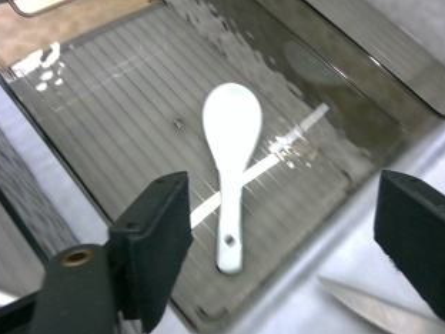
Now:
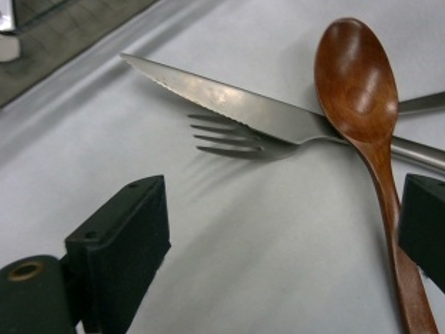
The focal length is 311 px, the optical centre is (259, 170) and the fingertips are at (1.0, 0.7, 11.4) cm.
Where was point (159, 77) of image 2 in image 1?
[344, 298]
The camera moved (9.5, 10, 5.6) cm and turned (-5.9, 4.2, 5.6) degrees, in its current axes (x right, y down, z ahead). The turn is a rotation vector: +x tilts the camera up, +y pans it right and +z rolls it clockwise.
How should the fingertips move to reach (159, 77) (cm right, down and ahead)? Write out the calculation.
In image 1: (344, 298)
Lens distortion: small
Corrected for the turn = (344, 298) rotated by (5.9, -4.2, -5.6) degrees = (327, 253)
Shift in y = 253 − 77 = 176 px
Pixels from centre = 253 − 170 = 83 px
Depth = (focal length × move down − pixels from centre × move ahead) ÷ shift = (311 × 10 − 83 × 5.6) ÷ 176 = (3110 − 464.8) ÷ 176 = 2645.2 ÷ 176 = 15.0 cm
Right of the camera = (x − centre x) × depth ÷ focal length = (159 − 259) × 15.0 ÷ 311 = -4.8 cm
Down from the camera = (y − centre y) × depth ÷ focal length = (77 − 170) × 15.0 ÷ 311 = -4.5 cm
From the fingertips = (right, down, depth) − fingertips = (-4.8, -4.5, 15.0) − (1.0, 0.7, 11.4) = (-5.8, -5.2, 3.6) cm
If I closed now, would that point be between the fingertips? no
